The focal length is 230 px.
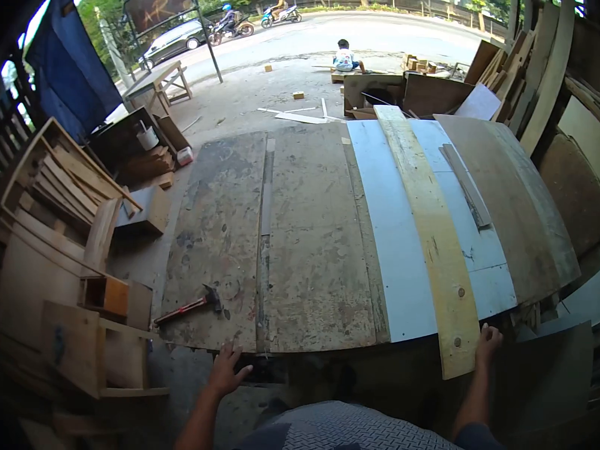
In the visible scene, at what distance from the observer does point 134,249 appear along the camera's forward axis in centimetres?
181.6

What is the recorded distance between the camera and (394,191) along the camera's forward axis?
77.9cm

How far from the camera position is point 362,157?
874 mm

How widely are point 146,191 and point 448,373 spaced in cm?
239.1

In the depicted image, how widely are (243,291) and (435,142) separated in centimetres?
98.7

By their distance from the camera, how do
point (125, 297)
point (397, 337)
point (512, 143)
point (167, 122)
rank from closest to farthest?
point (397, 337), point (512, 143), point (125, 297), point (167, 122)

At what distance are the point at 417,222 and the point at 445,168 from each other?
0.309 meters

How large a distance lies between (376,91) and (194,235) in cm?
196.1

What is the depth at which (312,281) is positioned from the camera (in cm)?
65.7

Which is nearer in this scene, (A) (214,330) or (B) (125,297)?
(A) (214,330)

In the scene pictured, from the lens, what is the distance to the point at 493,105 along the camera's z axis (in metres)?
1.247

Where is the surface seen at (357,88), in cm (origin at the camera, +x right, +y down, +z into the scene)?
(51.4, -126.0, 184.2)

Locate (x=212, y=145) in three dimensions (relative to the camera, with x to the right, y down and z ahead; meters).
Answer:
(-0.431, -0.386, 1.042)

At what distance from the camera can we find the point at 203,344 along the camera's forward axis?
0.585 meters

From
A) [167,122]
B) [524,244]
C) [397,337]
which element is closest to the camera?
[397,337]

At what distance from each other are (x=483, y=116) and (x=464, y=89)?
0.498 metres

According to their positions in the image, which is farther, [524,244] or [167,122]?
[167,122]

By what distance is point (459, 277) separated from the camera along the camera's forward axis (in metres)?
0.564

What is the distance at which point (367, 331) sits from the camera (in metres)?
0.563

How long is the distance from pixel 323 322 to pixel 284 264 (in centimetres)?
20.8

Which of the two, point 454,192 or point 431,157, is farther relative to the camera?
point 431,157

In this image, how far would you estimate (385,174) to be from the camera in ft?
2.683

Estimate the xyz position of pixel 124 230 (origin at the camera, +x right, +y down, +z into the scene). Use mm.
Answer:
(-1677, 41, 1760)
